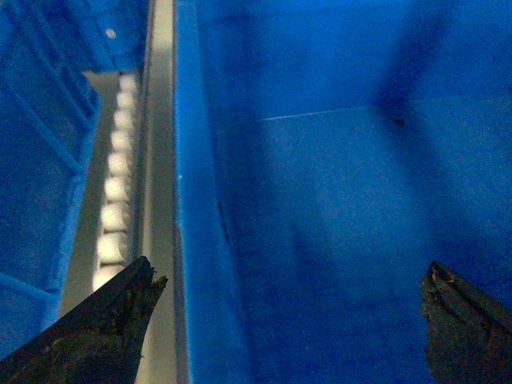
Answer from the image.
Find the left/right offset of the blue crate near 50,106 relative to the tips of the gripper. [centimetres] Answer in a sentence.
Taken left-right from the claw, the blue crate near 50,106 is located 22.8 cm left.
